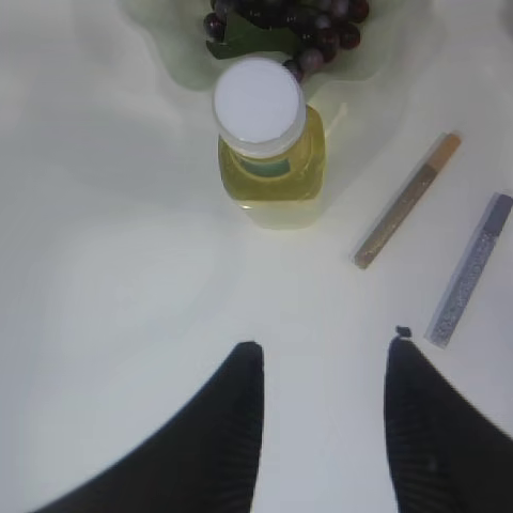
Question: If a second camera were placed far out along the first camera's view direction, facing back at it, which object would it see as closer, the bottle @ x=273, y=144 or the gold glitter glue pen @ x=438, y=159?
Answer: the gold glitter glue pen

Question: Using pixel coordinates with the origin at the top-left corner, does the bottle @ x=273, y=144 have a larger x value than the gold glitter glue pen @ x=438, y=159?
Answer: no

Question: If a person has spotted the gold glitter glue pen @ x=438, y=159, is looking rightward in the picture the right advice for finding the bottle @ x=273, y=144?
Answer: no

